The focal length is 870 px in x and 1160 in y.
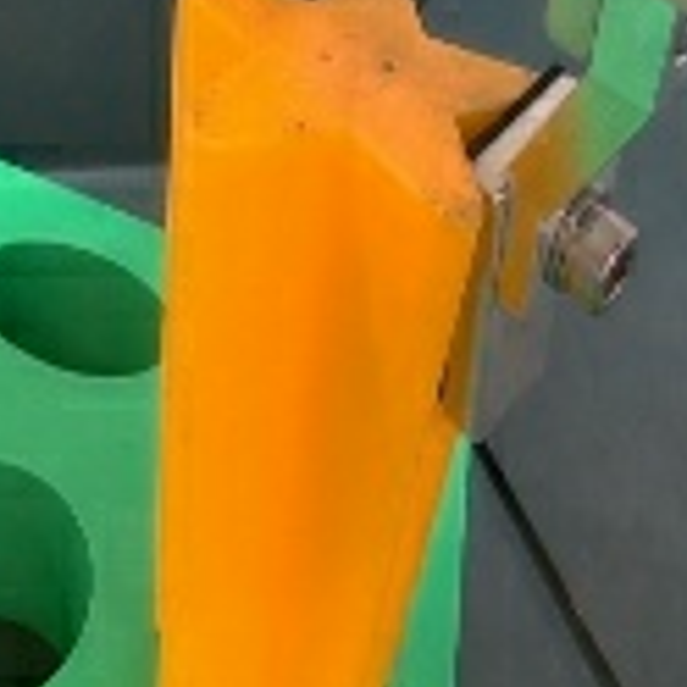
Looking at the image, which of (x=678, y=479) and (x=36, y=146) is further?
(x=36, y=146)

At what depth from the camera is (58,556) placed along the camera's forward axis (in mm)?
213

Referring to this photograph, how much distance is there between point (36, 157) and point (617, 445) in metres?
0.240

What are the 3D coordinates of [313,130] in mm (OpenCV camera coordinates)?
(-4, -19, 104)

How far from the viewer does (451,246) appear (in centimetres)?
10.0

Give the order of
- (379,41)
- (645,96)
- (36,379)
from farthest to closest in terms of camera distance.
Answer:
1. (36,379)
2. (379,41)
3. (645,96)

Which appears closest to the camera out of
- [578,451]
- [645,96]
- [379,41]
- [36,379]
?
[645,96]

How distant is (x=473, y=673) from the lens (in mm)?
269

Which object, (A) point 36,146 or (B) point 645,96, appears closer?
(B) point 645,96

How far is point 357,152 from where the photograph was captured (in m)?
0.104

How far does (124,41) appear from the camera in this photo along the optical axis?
0.355m

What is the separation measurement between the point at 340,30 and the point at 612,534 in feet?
0.679

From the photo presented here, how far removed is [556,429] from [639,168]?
0.081 meters

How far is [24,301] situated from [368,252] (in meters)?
0.181

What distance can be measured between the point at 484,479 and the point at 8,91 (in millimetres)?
213

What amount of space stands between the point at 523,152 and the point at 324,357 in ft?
0.106

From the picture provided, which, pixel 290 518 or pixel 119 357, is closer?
pixel 290 518

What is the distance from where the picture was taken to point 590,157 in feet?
0.356

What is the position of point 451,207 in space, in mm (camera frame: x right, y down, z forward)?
(12, -11, 99)

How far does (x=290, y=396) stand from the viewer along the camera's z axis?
0.121 meters

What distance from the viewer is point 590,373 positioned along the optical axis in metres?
0.312

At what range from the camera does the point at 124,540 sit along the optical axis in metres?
0.202

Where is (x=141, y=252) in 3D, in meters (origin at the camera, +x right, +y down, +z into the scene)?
(-0.060, -0.020, 0.262)
